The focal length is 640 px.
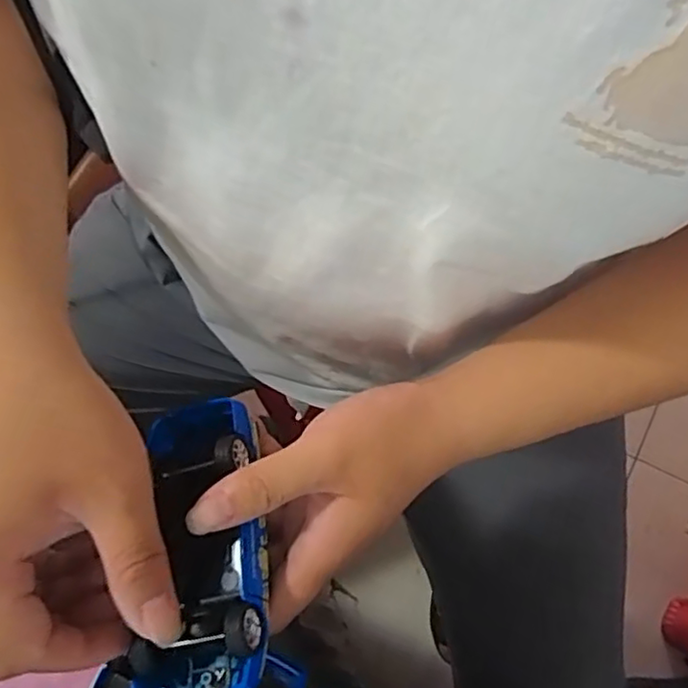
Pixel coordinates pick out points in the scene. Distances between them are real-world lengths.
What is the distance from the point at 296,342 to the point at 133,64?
17.1 cm

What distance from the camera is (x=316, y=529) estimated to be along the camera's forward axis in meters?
0.286

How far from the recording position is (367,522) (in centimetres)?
28.4

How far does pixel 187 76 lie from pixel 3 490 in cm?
16.5

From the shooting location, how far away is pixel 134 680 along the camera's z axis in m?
0.261

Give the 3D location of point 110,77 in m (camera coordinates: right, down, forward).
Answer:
(-0.091, -0.107, 0.271)

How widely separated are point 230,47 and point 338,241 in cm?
9.7

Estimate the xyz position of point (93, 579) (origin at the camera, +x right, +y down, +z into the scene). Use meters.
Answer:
(-0.106, 0.103, 0.285)

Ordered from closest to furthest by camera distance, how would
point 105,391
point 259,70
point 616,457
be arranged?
point 259,70 < point 105,391 < point 616,457

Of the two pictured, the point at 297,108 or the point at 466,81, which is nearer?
the point at 466,81

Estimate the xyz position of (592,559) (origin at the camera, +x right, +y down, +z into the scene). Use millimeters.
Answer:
(202, 174, 492)

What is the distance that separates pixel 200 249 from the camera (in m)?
0.354

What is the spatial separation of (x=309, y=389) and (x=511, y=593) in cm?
22.3

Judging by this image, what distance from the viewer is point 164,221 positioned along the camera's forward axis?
1.184 ft

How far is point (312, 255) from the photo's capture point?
12.40 inches

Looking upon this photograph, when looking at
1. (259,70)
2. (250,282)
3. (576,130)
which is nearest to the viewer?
(576,130)

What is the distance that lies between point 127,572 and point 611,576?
0.403 meters

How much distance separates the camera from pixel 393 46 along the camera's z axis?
0.202m

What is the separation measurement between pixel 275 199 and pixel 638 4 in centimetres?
17.0

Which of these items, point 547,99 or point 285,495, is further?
point 285,495

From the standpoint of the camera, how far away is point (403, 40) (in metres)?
0.198

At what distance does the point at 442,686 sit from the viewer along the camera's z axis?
3.109 ft

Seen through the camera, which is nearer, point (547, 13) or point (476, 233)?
point (547, 13)
